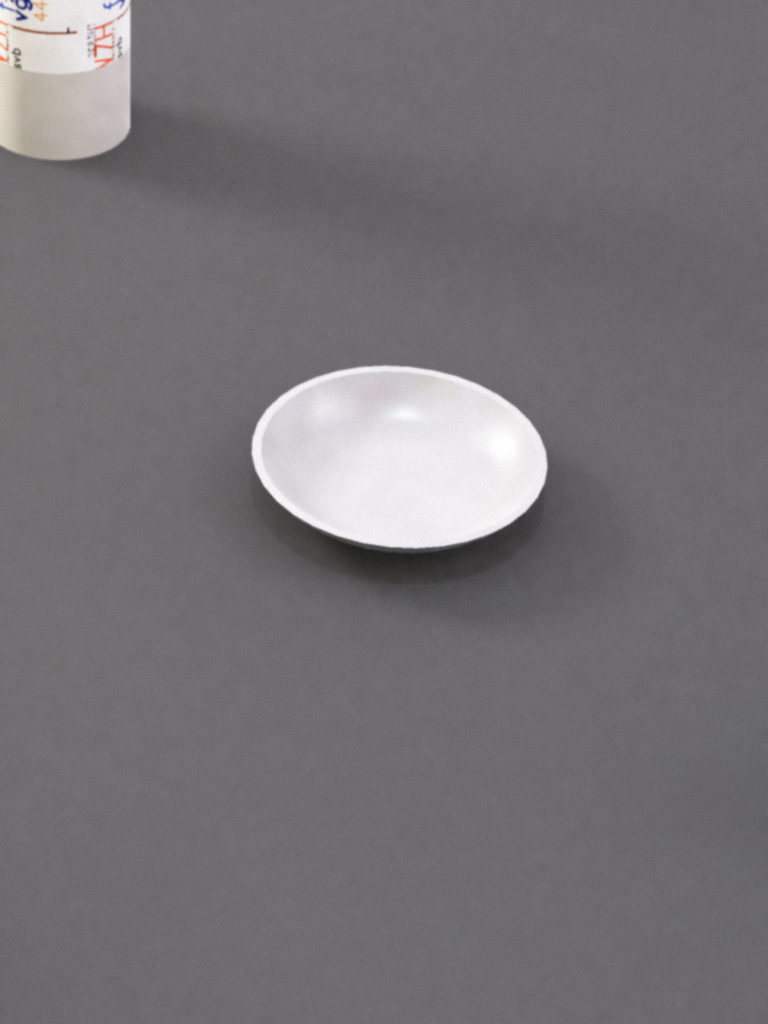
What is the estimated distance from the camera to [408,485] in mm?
807

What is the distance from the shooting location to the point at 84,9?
92.7cm

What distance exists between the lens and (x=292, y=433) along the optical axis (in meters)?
0.814

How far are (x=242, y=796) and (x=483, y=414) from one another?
0.194 m

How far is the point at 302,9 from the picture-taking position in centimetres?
108.4

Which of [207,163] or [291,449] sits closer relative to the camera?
[291,449]

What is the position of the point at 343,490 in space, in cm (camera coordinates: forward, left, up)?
(80.3, 1.4, 0.7)

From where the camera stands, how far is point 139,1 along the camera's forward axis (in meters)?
1.079

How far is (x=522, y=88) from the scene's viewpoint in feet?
3.410

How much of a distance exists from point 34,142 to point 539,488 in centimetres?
29.9

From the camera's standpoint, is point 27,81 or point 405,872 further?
point 27,81

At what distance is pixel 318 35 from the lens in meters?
1.065

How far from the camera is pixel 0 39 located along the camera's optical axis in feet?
3.082

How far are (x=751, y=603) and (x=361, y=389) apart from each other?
160 millimetres

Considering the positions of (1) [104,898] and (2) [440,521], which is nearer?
(1) [104,898]

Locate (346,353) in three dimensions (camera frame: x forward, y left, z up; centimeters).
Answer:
(87.3, 1.4, 5.9)
